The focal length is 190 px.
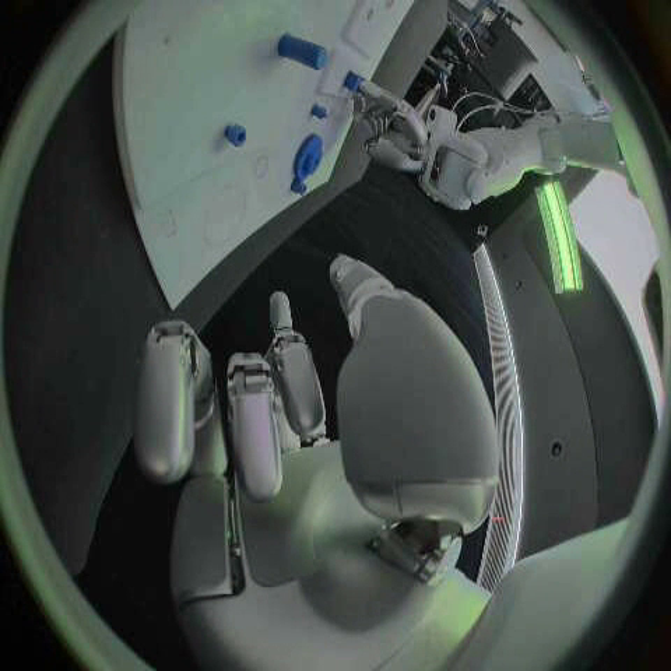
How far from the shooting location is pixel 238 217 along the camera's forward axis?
7.84 inches

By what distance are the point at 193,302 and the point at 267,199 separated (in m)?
0.154

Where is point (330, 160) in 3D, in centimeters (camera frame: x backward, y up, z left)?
(-33.2, 29.6, -0.2)

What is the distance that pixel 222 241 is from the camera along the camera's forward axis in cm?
19.9

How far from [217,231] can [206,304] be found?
10.9cm

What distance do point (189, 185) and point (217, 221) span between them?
6.2 centimetres

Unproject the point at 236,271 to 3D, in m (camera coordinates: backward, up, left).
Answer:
(-0.288, 0.086, 0.156)

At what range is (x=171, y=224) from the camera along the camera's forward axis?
4.41 inches

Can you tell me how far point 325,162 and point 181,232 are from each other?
11.93 inches

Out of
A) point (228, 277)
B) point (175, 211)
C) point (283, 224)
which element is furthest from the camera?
point (283, 224)

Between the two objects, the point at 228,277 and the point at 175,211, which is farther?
the point at 228,277

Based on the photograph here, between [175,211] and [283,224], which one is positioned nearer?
[175,211]

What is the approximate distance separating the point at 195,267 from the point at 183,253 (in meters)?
0.029

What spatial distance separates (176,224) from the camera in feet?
0.388

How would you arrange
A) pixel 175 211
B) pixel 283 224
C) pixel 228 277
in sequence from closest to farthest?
pixel 175 211 → pixel 228 277 → pixel 283 224

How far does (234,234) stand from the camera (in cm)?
21.2

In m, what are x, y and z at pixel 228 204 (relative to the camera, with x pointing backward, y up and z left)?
(-0.169, 0.114, 0.110)

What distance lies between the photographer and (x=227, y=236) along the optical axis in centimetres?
20.1

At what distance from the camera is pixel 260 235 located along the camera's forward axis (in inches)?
11.62

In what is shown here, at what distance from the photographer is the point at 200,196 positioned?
12.6cm

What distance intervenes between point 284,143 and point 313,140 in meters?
0.057

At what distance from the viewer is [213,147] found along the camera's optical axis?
10.3cm
